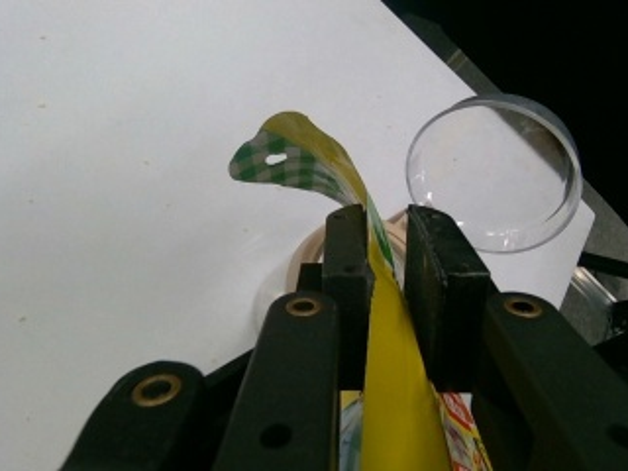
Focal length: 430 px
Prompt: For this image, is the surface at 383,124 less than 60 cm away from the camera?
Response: Yes

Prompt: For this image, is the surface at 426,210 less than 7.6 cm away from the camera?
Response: No

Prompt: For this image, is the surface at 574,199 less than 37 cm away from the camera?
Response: Yes

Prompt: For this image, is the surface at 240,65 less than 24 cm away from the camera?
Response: No

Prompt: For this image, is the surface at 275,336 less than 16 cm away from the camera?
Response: Yes

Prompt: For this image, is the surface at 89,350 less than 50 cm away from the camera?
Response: Yes

